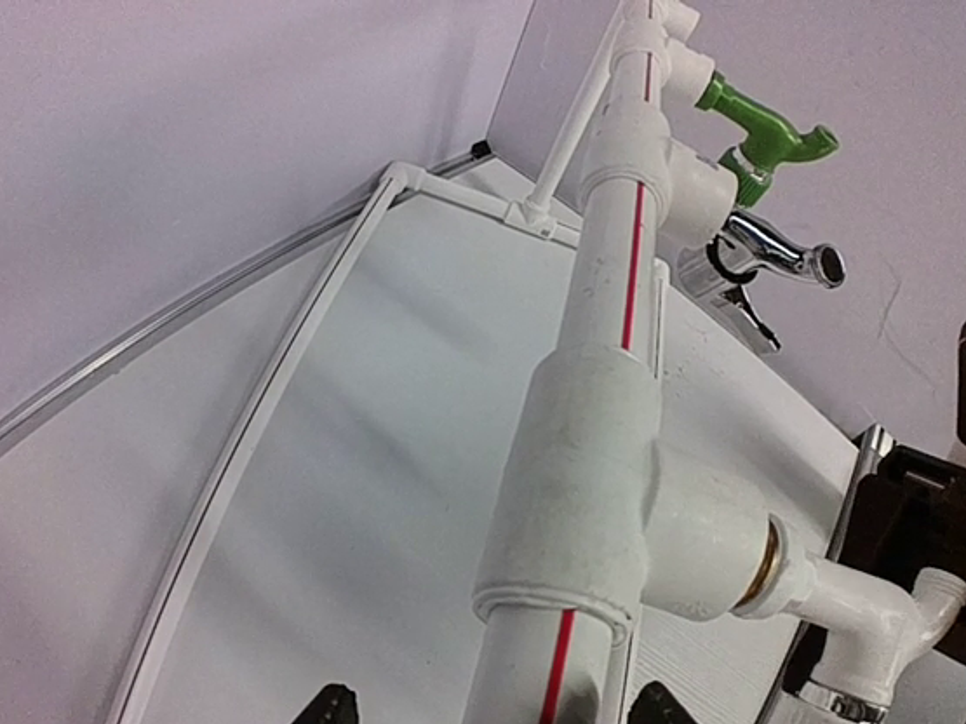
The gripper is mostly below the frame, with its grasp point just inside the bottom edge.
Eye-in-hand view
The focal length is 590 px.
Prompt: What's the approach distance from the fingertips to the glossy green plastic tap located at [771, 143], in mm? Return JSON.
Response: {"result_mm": 305}

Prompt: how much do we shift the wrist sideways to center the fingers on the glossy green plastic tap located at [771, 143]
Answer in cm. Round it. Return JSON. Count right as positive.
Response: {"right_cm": 17}

